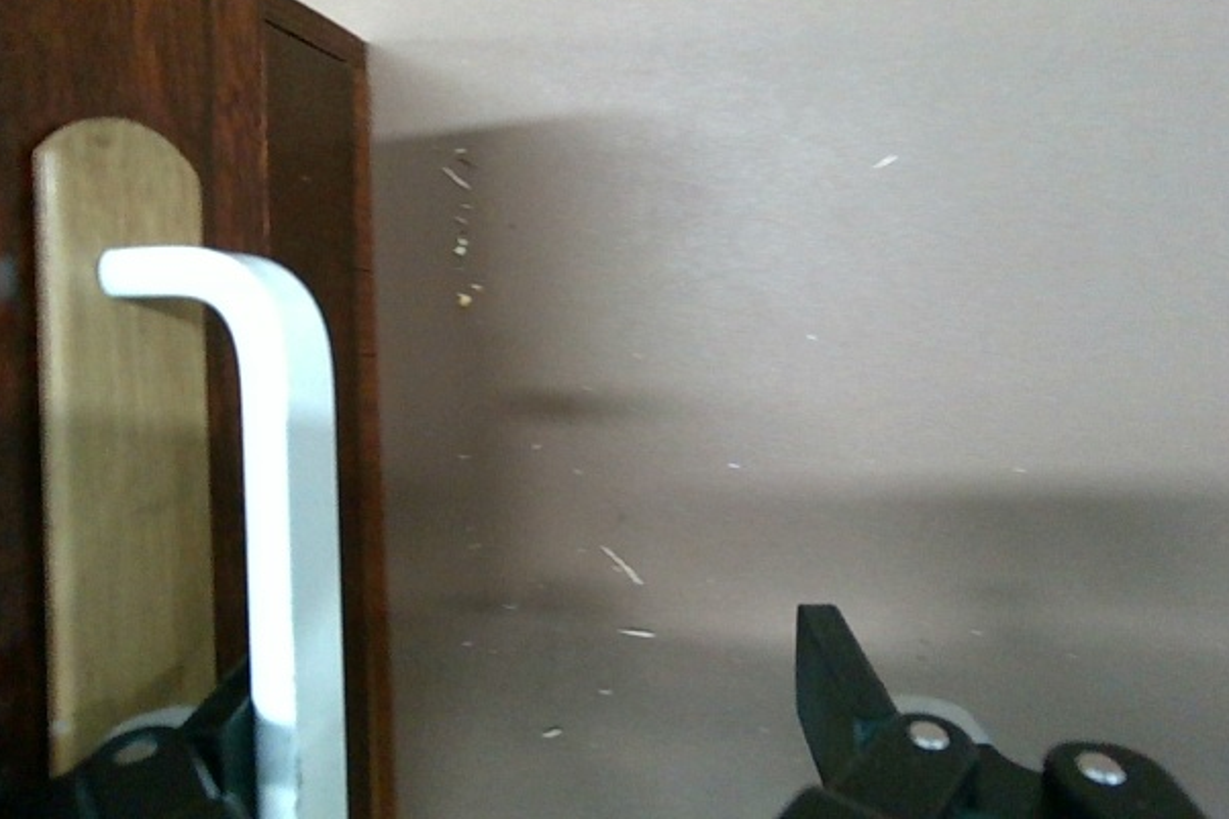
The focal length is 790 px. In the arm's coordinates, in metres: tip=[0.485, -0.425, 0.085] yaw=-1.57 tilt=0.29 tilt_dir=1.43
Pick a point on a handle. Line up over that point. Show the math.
Handle: pixel (284, 452)
Going straight down, the gripper lands at: (666, 516)
Offset right in the image ≈ -0.019 m
Offset up in the image ≈ 0.049 m
Image right, in the arm's axes = (cos(yaw), sin(yaw)) = (cos(-1.57), sin(-1.57)) = (0.001, -1.000)
Image up, in the arm's axes = (-sin(yaw), cos(yaw)) = (1.000, 0.001)
Move = offset right * image right + offset up * image up = -0.019 * (0.001, -1.000) + 0.049 * (1.000, 0.001) = (0.049, 0.019) m
Goal = tip + move = (0.485, -0.425) + (0.049, 0.019) = (0.534, -0.406) m
Distance to move = sqrt(0.049^2 + 0.019^2) = 0.053 m
Lined up before moving (within 0.02 m)? 0.053 >= 0.02, so no
